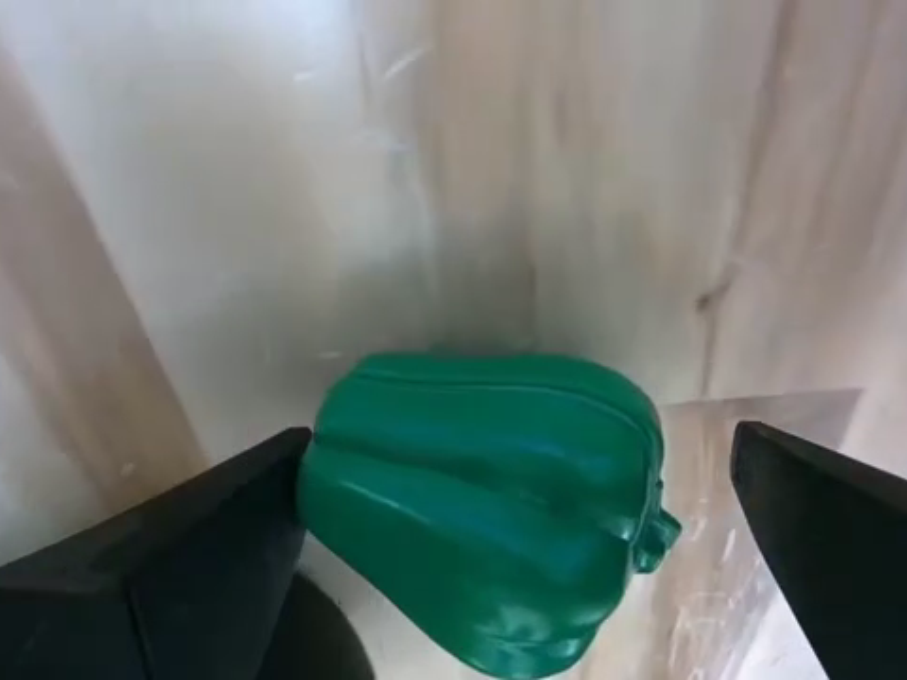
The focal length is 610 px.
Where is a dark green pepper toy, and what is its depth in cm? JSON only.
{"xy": [482, 469], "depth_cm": 9.0}
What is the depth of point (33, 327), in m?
0.10
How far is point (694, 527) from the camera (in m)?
0.15
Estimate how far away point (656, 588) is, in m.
0.17
